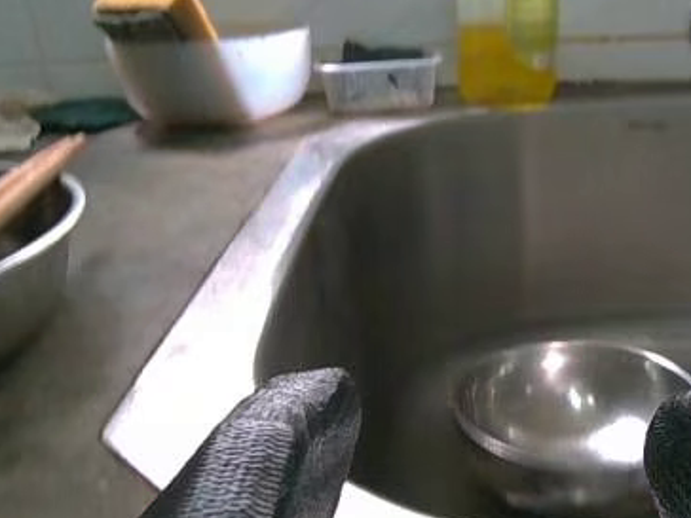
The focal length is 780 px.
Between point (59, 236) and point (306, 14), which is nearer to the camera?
point (59, 236)

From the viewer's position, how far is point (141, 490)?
16.7cm

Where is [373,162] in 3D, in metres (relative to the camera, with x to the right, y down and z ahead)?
(0.018, -0.057, 0.466)

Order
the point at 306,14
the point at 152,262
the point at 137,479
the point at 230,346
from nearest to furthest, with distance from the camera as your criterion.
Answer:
the point at 137,479 → the point at 230,346 → the point at 152,262 → the point at 306,14

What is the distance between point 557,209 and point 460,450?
19.7 centimetres

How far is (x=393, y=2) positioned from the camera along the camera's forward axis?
586 millimetres

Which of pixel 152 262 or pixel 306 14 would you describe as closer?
pixel 152 262

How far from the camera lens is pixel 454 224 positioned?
51.6cm

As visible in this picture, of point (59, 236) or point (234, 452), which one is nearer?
point (234, 452)

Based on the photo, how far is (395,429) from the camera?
45.7cm

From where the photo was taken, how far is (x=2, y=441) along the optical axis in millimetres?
194

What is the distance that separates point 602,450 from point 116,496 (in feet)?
1.136

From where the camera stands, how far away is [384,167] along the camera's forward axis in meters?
0.474

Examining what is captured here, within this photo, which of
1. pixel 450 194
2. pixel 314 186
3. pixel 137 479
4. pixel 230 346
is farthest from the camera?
pixel 450 194

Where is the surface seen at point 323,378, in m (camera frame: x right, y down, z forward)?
(-0.003, 0.015, 0.099)

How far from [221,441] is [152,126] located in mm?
508

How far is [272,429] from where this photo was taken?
78 mm

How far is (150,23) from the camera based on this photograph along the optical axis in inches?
19.37

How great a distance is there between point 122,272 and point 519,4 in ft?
1.100

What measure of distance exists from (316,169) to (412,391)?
157mm

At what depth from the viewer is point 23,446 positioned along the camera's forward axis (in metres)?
0.190

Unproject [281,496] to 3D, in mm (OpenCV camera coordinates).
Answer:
(-6, 21, 69)

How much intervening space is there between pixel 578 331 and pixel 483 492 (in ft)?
0.580
